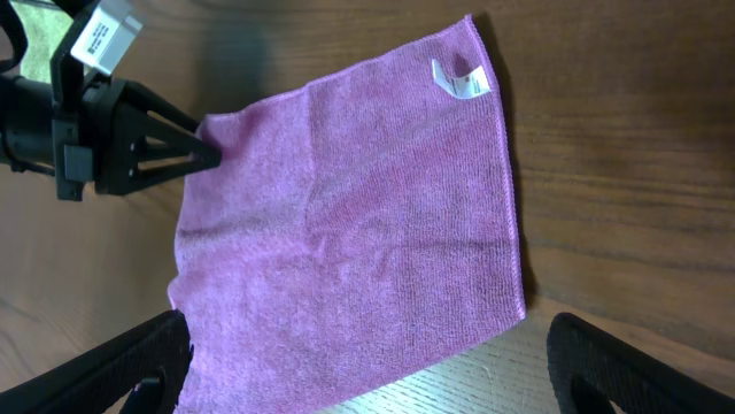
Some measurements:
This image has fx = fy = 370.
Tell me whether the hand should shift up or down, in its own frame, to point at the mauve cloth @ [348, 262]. down
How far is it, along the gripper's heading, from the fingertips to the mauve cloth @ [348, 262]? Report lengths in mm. approx. 147 millimeters
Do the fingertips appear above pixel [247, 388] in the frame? yes
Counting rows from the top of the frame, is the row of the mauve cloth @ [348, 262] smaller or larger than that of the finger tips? smaller
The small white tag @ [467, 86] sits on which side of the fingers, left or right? right
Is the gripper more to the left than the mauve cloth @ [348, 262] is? no
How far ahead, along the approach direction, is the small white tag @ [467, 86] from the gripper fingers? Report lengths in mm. approx. 167 millimeters
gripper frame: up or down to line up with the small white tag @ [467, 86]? up
